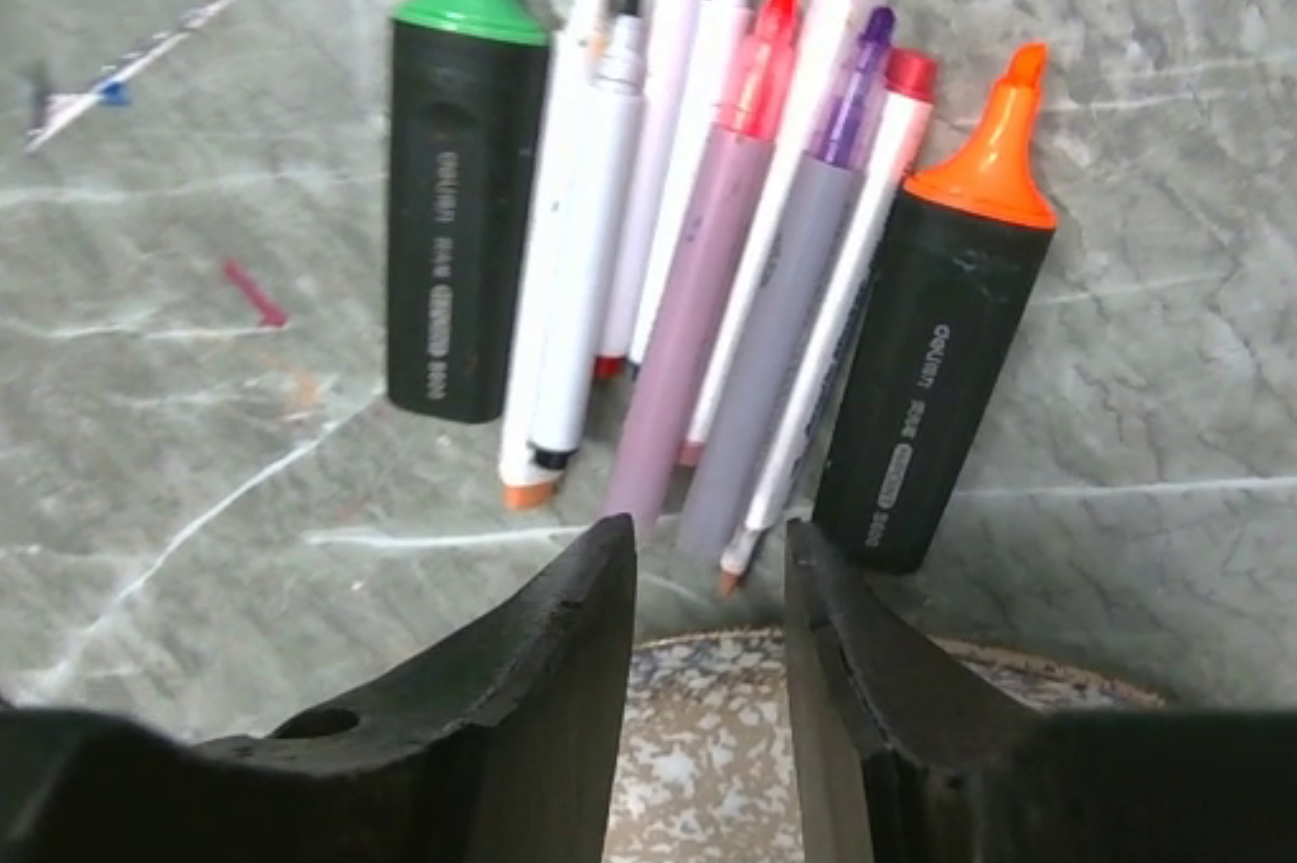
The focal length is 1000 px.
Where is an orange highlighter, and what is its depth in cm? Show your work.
Position in the image: (937, 351)
Endpoints: (871, 274), (1015, 330)
Size in pixels = sqrt((1015 - 871)^2 + (330 - 274)^2) = 155 px
True size ≈ 2.7 cm
Distance = focal length * true size / size in pixels = 1000 * 2.7 / 155 = 17.4 cm
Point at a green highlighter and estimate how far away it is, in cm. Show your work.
Position in the image: (468, 194)
Endpoints: (390, 140), (537, 143)
Size in pixels = sqrt((537 - 390)^2 + (143 - 140)^2) = 147 px
True size ≈ 2.6 cm
Distance = focal length * true size / size in pixels = 1000 * 2.6 / 147 = 17.7 cm
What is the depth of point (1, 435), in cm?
22.3
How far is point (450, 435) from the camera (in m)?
0.211
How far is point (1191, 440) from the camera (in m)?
0.194
